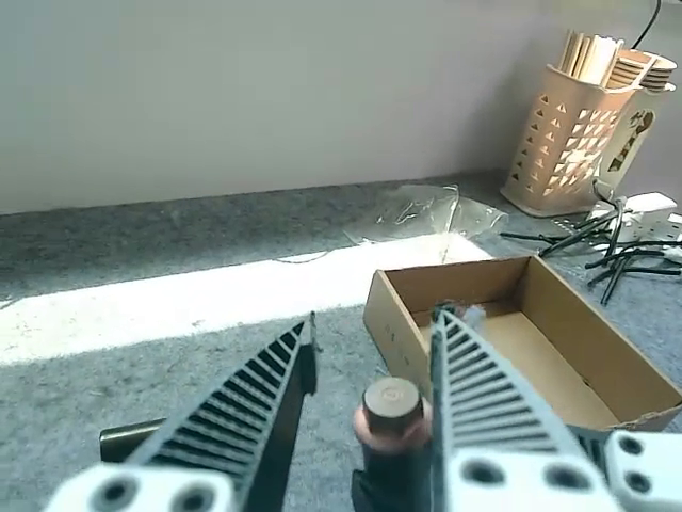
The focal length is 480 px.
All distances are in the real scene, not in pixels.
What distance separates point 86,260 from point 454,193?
1.158 feet

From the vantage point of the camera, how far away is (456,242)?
0.499 meters

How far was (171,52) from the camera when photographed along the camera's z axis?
1.328 ft

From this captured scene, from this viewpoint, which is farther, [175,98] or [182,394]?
[175,98]

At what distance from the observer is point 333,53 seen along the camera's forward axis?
18.37 inches

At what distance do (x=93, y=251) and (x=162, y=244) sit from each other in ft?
0.176

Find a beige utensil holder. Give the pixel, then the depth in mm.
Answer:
(570, 127), 519 mm

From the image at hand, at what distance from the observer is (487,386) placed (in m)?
0.097

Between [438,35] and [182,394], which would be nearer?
[182,394]

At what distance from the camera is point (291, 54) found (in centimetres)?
45.0

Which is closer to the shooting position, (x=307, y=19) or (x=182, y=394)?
(x=182, y=394)

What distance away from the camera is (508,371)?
0.099m

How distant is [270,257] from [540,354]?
23.9 cm

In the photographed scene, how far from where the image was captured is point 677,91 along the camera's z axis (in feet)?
2.273

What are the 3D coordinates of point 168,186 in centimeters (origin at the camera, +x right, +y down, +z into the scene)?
(-17.0, -6.8, 47.3)

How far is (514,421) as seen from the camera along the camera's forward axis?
0.086 m

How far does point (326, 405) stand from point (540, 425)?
0.240m

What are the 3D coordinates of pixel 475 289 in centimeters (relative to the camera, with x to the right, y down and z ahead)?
(11.4, 2.9, 40.6)
